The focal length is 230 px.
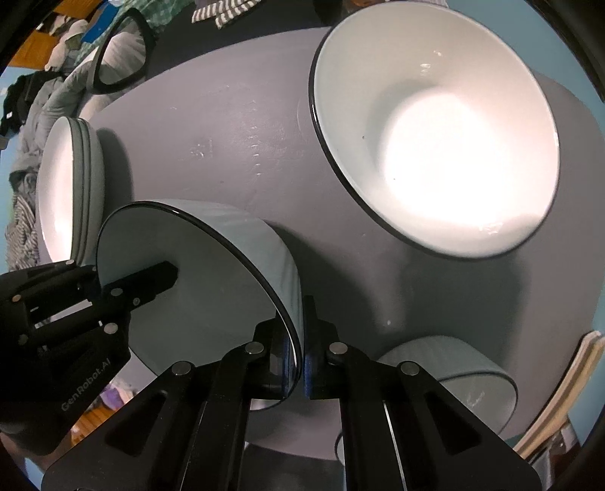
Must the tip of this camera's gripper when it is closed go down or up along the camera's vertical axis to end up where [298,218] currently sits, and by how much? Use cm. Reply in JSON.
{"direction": "up", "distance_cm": 5.2}

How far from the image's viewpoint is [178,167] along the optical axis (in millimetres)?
153

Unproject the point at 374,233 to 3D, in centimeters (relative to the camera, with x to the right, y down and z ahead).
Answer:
(4.6, -0.7, 12.6)

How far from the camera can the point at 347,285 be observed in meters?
0.14

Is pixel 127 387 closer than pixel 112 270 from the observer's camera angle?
No

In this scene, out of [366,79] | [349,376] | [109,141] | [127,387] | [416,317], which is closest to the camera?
[349,376]

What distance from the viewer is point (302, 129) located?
4.95 inches

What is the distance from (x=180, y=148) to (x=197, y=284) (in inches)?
3.97

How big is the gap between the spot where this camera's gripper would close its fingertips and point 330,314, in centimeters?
2.7

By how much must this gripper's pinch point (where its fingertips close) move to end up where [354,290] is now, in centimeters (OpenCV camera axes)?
(3.6, -0.9, 0.6)

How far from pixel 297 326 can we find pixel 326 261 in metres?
0.06

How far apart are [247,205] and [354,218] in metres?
0.07

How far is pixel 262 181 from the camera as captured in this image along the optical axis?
138 millimetres

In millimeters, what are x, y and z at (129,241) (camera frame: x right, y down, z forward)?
(-89, -2, 104)

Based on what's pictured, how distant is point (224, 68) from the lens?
12.9 centimetres

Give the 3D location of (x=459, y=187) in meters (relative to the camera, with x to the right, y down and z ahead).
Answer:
(0.090, -0.031, 0.099)

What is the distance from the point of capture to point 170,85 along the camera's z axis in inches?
5.62

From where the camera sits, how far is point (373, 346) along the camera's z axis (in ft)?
0.46

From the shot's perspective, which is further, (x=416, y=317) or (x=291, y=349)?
(x=416, y=317)

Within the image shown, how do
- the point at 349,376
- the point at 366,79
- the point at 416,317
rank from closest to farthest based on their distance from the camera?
the point at 349,376 → the point at 366,79 → the point at 416,317

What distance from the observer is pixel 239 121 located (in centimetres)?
13.4

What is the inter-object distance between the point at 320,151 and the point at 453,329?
0.14 meters

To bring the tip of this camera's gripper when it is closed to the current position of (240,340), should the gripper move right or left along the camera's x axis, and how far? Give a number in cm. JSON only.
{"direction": "left", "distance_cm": 3.6}

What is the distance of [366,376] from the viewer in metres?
0.06

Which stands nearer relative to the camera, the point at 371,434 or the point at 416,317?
the point at 371,434
